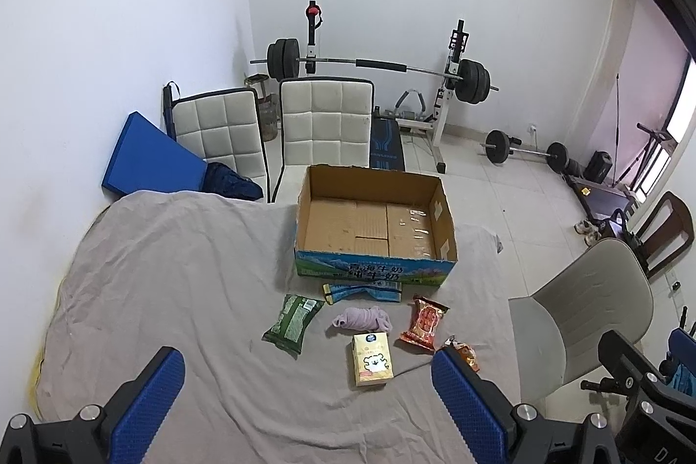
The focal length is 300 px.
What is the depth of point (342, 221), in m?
0.718
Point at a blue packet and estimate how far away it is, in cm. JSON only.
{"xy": [363, 292], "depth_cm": 61.5}
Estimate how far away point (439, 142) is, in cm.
212.7
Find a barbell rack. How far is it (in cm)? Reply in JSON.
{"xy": [381, 66], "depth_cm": 155.8}
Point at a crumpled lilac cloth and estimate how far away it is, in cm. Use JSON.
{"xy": [362, 319], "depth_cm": 54.7}
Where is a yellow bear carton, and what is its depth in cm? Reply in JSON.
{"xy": [370, 359], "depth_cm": 49.2}
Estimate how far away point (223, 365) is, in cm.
52.6
